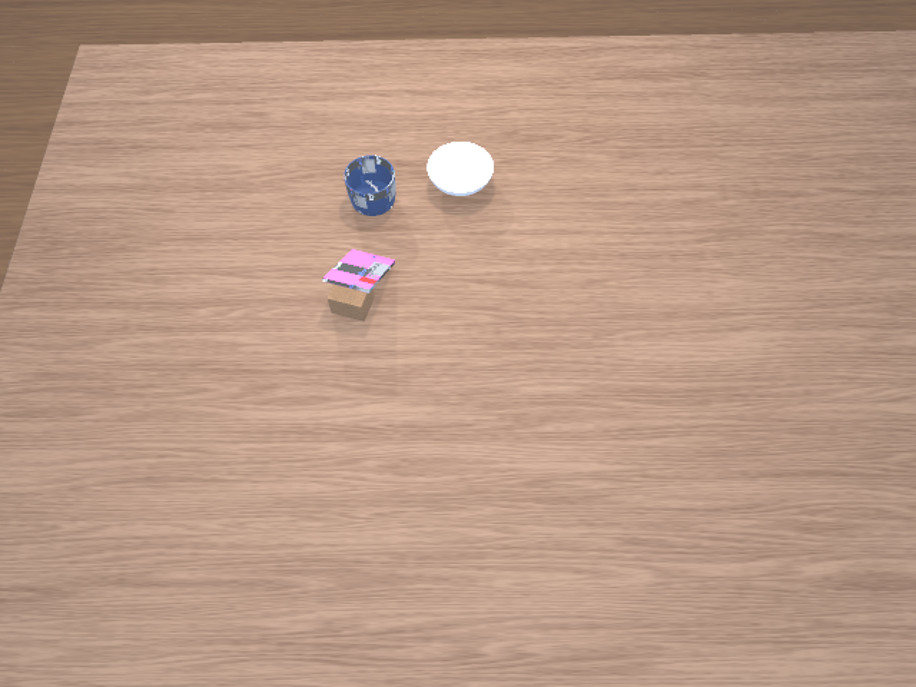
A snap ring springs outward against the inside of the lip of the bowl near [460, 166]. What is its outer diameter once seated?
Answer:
3in
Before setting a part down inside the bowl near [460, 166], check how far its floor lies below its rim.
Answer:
1in
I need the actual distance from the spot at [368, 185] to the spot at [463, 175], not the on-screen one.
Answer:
5in
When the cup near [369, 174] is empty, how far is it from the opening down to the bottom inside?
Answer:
2in
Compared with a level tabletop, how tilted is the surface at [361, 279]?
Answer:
30°
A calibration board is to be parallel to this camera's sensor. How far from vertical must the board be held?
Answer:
61°
